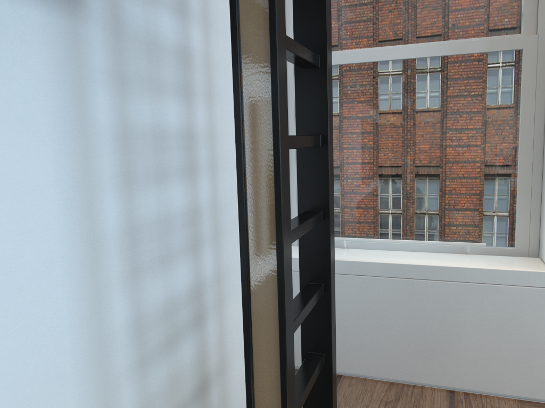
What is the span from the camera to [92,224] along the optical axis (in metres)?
1.30

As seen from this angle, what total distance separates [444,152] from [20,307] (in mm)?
2280

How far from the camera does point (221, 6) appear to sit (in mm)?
2030

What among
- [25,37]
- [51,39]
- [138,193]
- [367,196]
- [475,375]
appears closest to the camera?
[25,37]

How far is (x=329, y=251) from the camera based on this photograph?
169 cm

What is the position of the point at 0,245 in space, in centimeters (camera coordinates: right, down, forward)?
(-59, 9, 103)

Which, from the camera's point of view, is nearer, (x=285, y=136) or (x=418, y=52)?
(x=285, y=136)

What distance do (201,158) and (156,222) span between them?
1.31ft

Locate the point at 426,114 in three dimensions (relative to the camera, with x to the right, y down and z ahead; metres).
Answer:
(0.87, -0.51, 2.67)

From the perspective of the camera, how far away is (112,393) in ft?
4.57

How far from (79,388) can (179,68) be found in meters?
1.10

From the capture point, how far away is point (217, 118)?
6.63 ft

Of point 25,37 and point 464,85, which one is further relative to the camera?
point 464,85

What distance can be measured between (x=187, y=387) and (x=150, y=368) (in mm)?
290

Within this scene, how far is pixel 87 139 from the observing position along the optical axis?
1277mm

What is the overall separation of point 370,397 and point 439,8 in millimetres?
2141

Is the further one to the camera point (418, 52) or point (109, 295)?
point (418, 52)

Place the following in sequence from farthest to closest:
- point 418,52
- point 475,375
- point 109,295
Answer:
point 418,52
point 475,375
point 109,295

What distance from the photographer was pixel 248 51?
3.77 ft

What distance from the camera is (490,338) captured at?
94.8 inches

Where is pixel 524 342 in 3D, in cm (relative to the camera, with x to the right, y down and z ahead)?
(126, 70, 236)

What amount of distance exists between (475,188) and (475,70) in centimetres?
64

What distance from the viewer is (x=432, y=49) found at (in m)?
2.61
